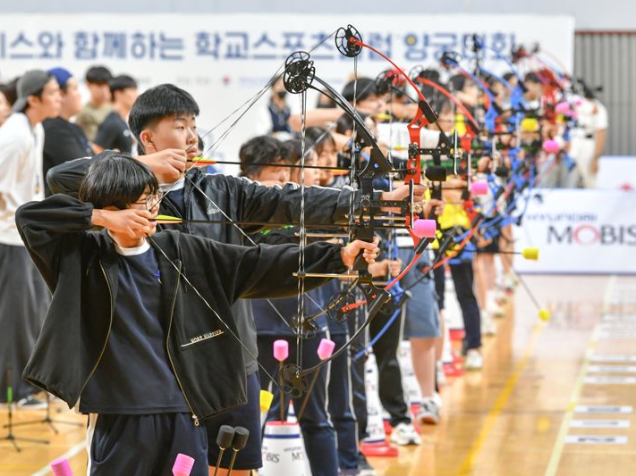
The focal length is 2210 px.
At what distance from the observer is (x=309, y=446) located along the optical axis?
782 centimetres

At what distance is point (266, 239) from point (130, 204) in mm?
2045

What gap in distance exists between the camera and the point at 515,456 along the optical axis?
982 centimetres

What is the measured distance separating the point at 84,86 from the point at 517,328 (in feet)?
25.1

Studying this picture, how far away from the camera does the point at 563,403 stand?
38.9 feet

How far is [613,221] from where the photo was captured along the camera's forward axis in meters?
21.5

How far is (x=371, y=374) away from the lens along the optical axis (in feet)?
32.9

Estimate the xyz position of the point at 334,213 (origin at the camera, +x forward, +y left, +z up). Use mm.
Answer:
(5865, -43, 64)

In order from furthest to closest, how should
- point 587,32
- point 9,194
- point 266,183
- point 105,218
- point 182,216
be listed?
1. point 587,32
2. point 9,194
3. point 266,183
4. point 182,216
5. point 105,218

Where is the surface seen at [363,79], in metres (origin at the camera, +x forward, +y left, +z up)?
(10.07, -0.21, 0.72)

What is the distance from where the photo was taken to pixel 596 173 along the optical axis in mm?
23462

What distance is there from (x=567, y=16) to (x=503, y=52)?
2.48ft

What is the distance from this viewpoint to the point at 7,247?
1154 cm

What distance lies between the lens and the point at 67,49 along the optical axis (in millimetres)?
22890

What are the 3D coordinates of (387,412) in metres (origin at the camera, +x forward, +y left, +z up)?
(10.46, -0.33, -0.83)

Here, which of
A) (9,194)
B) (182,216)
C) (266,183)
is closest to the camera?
(182,216)

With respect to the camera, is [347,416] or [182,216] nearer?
[182,216]

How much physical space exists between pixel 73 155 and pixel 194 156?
5.80m

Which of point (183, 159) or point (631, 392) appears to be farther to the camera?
point (631, 392)

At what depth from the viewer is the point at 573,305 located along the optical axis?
1818 cm

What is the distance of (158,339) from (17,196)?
6129 millimetres

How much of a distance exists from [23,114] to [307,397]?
4464mm

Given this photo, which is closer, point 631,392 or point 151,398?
point 151,398
